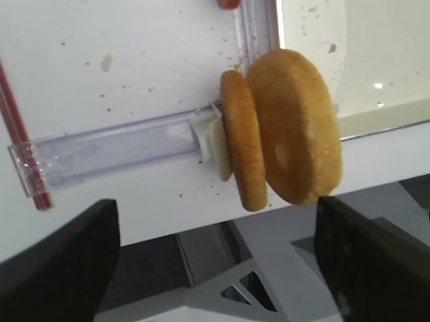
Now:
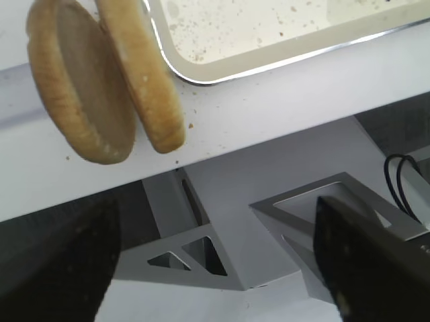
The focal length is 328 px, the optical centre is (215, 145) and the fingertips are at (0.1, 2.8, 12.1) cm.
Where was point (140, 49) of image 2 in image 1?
[327, 130]
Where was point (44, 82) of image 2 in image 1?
[244, 149]
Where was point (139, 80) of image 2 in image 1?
[320, 153]
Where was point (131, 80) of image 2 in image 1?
[311, 152]
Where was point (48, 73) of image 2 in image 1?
[248, 142]
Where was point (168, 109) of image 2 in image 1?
[335, 176]
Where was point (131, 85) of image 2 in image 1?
[310, 155]
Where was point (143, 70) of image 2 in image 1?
[325, 145]
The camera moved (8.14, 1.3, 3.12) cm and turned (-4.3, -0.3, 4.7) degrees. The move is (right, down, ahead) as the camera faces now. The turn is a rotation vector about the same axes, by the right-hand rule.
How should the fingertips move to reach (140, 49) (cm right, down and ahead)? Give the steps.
In image 1: (327, 130)
Lens distortion: small
Without the rotation = (327, 130) rotated by (4.3, 0.3, -4.7) degrees = (327, 96)
Disparity in x = 327 − 140 = 187 px
Pixels from centre = 327 − 215 = 112 px
Depth = (focal length × move right − pixels from centre × move ahead) / disparity = (328 × 8.14 − 112 × 3.12) / 187 = (2669.92 − 349.44) / 187 = 2320.48 / 187 = 12.4 cm
Right of the camera = (x − centre x) × depth / focal length = (140 − 215) × 12.4 / 328 = -2.8 cm
Down from the camera = (y − centre y) × depth / focal length = (49 − 145) × 12.4 / 328 = -3.6 cm
Offset = (right, down, depth) − fingertips = (-2.8, -3.6, 12.4) − (0.1, 2.8, 12.1) = (-2.9, -6.4, 0.3) cm
Between the fingers? no
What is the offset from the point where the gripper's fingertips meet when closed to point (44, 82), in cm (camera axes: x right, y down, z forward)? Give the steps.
In image 1: (244, 149)
Lens distortion: small
Without the rotation = (244, 149) rotated by (4.3, 0.3, -4.7) degrees = (245, 122)
Disparity in x = 245 − 44 = 201 px
Pixels from centre = 245 − 215 = 30 px
Depth = (focal length × move right − pixels from centre × move ahead) / disparity = (328 × 8.14 − 30 × 3.12) / 201 = (2669.92 − 93.6) / 201 = 2576.32 / 201 = 12.8 cm
Right of the camera = (x − centre x) × depth / focal length = (44 − 215) × 12.8 / 328 = -6.7 cm
Down from the camera = (y − centre y) × depth / focal length = (82 − 145) × 12.8 / 328 = -2.5 cm
Offset = (right, down, depth) − fingertips = (-6.7, -2.5, 12.8) − (0.1, 2.8, 12.1) = (-6.8, -5.3, 0.7) cm
Between the fingers? no
